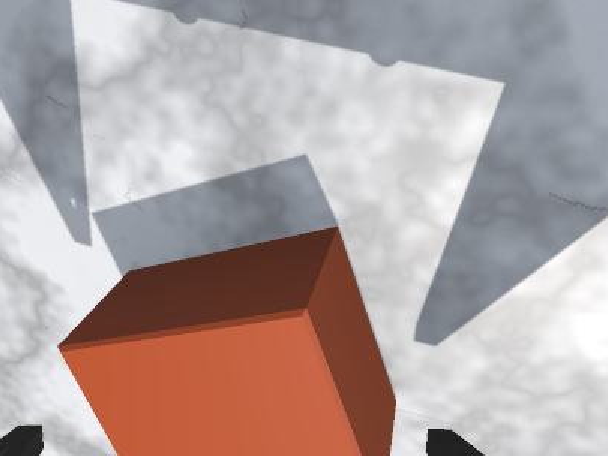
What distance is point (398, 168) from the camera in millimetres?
122

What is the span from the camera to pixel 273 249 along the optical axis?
0.421 ft

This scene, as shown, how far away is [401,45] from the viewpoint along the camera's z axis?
11.1 cm

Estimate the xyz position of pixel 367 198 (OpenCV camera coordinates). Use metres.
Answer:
(0.013, -0.006, 0.126)

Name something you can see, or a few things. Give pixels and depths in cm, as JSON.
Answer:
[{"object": "block", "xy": [242, 381], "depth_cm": 10.9}]

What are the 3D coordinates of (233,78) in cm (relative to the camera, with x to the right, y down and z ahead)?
(-1.5, -3.1, 12.0)

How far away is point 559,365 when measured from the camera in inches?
5.25

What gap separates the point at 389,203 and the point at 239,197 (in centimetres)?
3.3

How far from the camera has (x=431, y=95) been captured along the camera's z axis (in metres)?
0.114

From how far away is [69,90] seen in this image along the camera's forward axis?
5.09 inches

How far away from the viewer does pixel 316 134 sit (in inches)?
4.80

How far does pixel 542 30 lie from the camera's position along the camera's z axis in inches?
4.18
